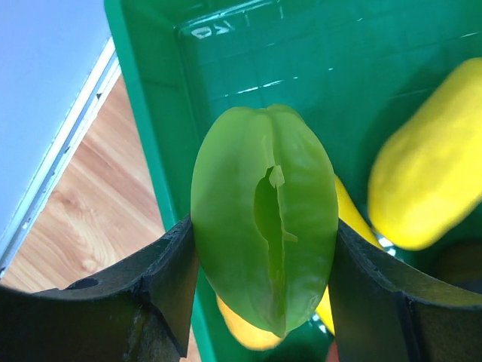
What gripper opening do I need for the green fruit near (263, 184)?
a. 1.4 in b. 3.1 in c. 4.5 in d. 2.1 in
d
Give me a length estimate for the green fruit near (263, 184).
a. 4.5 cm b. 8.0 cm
b
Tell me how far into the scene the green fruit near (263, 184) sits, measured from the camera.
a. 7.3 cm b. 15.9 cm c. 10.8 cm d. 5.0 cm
c
